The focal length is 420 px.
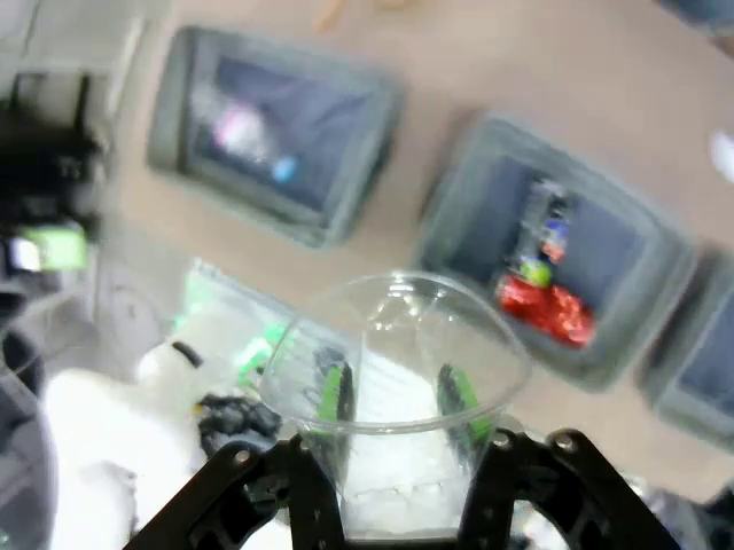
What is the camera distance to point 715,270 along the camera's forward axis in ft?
1.288

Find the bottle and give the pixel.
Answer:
[396, 344]

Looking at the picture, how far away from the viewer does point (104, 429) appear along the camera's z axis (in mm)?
441

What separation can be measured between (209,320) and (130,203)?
0.245 meters

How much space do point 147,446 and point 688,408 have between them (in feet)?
2.456

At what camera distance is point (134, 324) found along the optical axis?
1889mm

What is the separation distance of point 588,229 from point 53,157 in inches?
68.07

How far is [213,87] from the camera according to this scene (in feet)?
1.660

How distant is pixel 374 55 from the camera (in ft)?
1.497

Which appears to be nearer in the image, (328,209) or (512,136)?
(512,136)

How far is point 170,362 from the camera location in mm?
574

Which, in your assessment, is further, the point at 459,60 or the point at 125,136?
the point at 125,136

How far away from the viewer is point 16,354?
66.64 inches

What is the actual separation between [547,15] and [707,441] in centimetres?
59.1

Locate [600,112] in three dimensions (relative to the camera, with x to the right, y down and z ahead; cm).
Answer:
(27.7, -20.2, 41.2)

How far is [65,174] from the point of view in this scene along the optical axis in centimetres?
135.9

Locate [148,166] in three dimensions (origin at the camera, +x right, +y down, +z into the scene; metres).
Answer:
(-0.285, -0.156, 0.491)

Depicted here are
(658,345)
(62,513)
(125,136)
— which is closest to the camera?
(62,513)
